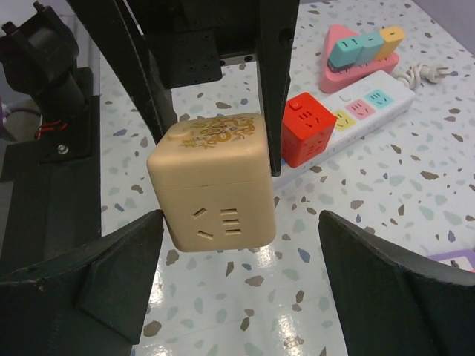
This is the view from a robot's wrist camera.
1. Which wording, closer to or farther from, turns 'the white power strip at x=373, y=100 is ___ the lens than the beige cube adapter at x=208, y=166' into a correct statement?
farther from
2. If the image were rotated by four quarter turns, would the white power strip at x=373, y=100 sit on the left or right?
right
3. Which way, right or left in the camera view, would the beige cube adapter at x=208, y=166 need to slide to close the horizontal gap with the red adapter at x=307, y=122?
right
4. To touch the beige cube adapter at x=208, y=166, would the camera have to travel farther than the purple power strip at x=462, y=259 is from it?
no
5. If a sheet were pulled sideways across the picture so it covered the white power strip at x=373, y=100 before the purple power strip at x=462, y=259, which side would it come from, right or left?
left
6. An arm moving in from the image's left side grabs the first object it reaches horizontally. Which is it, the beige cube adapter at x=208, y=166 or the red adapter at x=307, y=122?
the beige cube adapter
